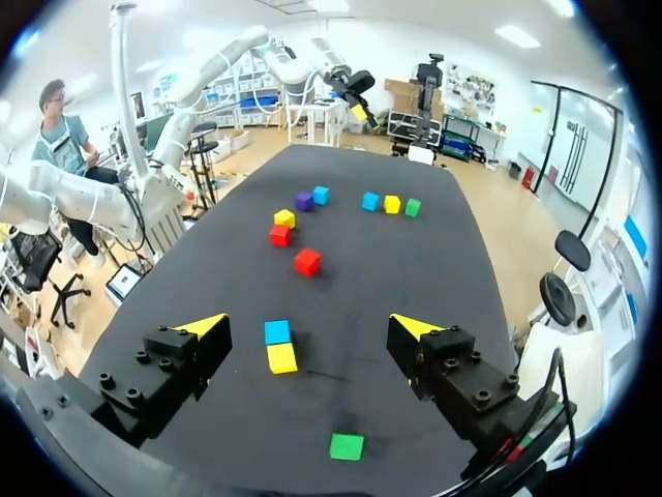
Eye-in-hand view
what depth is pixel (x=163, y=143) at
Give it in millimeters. Approximately 591 mm.
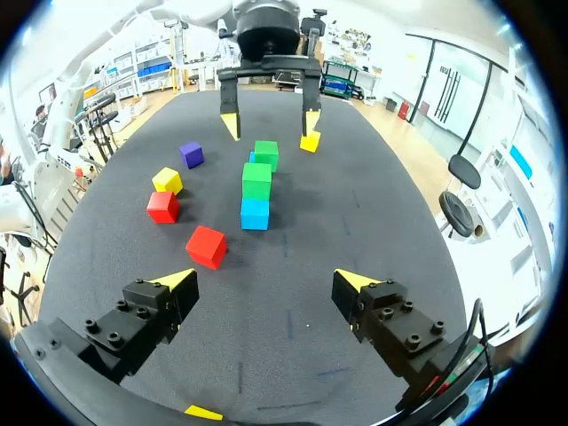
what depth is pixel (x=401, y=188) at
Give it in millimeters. Approximately 299 mm.
